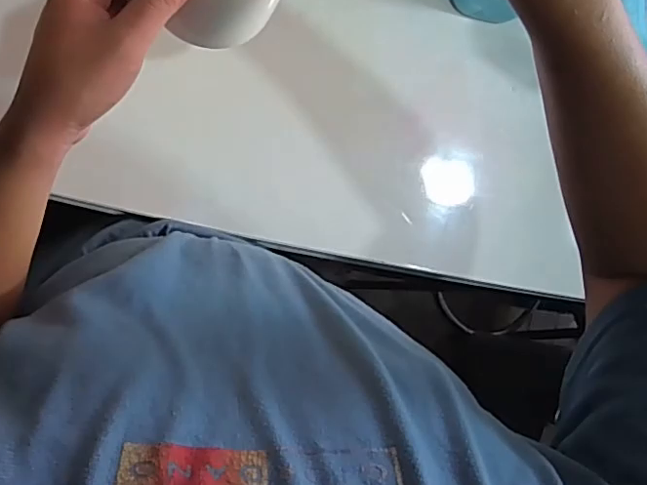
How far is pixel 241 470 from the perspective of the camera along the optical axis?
0.682 feet

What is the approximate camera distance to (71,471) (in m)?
0.189

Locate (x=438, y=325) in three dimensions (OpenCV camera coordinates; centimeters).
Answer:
(33.6, 23.8, 169.1)

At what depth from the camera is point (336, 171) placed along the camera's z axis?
0.524 meters

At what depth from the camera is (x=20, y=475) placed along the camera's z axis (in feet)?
0.597

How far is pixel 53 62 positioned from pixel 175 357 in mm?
160

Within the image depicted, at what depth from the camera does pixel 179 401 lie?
0.235 metres

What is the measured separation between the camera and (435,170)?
56.4 cm

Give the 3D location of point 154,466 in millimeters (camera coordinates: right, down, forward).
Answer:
(-55, 82, 200)

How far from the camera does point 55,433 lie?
0.203m

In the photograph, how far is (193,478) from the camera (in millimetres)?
199

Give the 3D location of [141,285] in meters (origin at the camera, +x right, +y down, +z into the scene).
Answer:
(-0.100, 0.025, 0.324)

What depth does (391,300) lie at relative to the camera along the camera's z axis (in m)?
1.764
